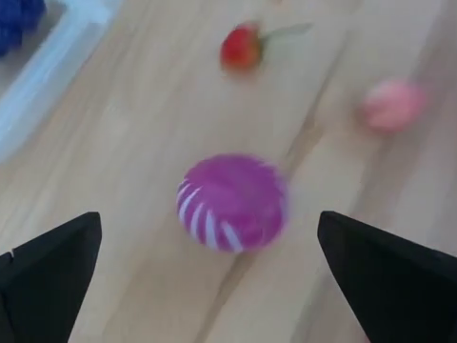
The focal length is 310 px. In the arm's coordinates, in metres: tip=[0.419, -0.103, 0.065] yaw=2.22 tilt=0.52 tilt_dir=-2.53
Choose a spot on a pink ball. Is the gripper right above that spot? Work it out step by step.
Pink ball: pixel (231, 191)
Where the gripper would land: (205, 228)
Error right in the picture: about 0.013 m
Error up in the picture: about 0.017 m
Picture right, in the arm's axes = (cos(yaw), sin(yaw)) = (cos(2.22), sin(2.22)) = (-0.605, 0.797)
Picture up, in the arm's axes = (-sin(yaw), cos(yaw)) = (-0.797, -0.605)
Move = error right * picture right + error up * picture up = 0.013 * (-0.605, 0.797) + 0.017 * (-0.797, -0.605) = (-0.021, 0.000) m
New position = tip + move = (0.419, -0.103) + (-0.021, 0.000) = (0.398, -0.103) m
Distance to move = sqrt((-0.021)^2 + 0.000^2) = 0.021 m
Lined up (within 0.02 m)? 0.021 >= 0.02, so no
